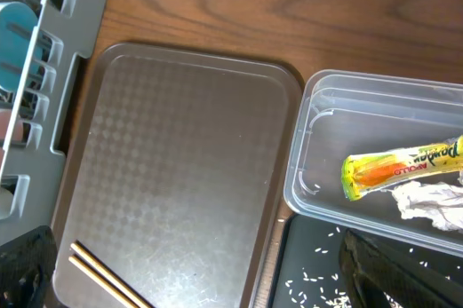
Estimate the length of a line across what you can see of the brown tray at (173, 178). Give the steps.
True span ≈ 30.9 cm
Opposite edges: (66, 163), (276, 207)
Span in pixels = √((276 − 66)² + (207 − 163)²) = 215 px
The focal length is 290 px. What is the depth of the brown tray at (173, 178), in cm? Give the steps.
Depth = focal length × true span ÷ span in pixels = 290 × 30.9 ÷ 215 = 41.7 cm
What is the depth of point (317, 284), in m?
0.335
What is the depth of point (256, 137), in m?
0.370
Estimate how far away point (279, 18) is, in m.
0.378
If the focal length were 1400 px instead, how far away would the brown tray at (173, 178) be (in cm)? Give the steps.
Depth = focal length × true span ÷ span in pixels = 1400 × 30.9 ÷ 215 = 201.2 cm
